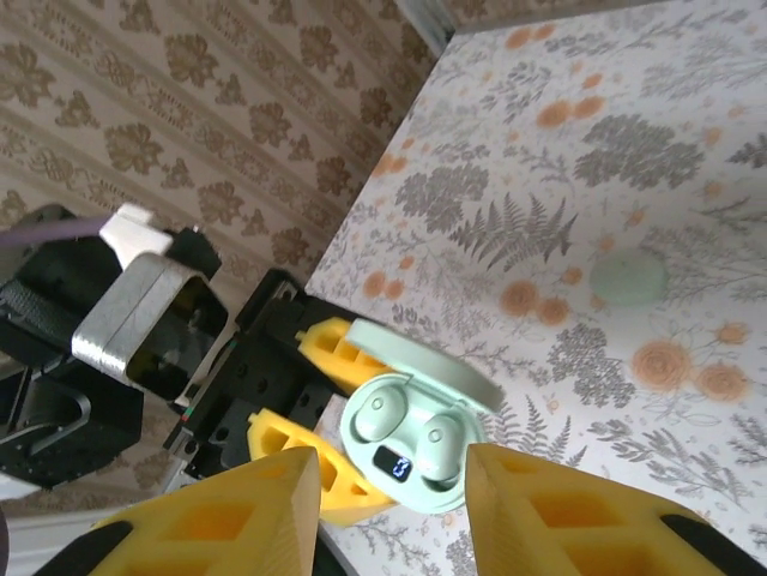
Q1. Give three numbers, x, y, z, in millimetres: the position of the earbud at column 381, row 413 relative to the camera, with axes x right, y up, z forward.
A1. [-2, -46, 170]

